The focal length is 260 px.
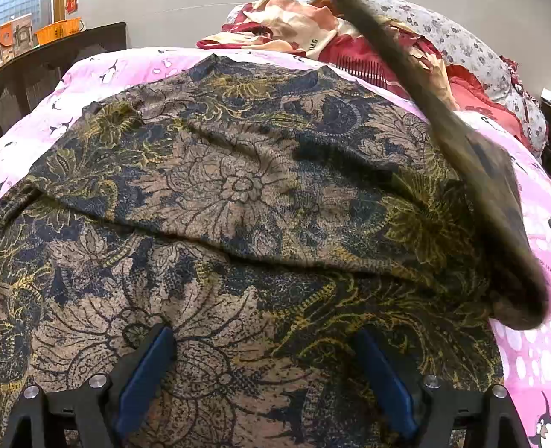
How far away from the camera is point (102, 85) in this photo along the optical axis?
0.32 meters

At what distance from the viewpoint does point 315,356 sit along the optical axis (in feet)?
0.32

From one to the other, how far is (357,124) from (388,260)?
0.14 m

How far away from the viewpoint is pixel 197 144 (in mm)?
210

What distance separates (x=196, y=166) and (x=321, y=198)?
94mm

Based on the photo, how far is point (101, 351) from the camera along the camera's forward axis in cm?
8.5

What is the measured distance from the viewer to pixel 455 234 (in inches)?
5.99

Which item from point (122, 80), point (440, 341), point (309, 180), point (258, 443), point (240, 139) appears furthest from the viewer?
point (122, 80)

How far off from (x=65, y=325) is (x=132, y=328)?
1.55 inches

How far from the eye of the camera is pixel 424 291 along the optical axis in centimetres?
12.2

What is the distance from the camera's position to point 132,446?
0.06 meters

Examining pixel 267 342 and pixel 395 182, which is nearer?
pixel 267 342

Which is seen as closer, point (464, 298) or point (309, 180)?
point (464, 298)

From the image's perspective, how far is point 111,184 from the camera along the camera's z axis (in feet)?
0.54

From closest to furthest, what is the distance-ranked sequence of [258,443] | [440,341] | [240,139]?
[258,443] < [440,341] < [240,139]

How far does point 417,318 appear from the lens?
109 millimetres

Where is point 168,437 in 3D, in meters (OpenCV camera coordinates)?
(-0.039, 0.077, 0.066)

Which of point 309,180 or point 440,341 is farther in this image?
point 309,180

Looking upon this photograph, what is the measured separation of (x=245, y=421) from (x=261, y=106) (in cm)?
24.2

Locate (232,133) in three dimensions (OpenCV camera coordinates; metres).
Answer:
(-0.036, -0.080, 0.217)

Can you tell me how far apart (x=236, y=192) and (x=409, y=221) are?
0.383 ft

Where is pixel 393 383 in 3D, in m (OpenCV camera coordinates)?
(0.039, 0.050, 0.066)

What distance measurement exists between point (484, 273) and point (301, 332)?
5.18 inches
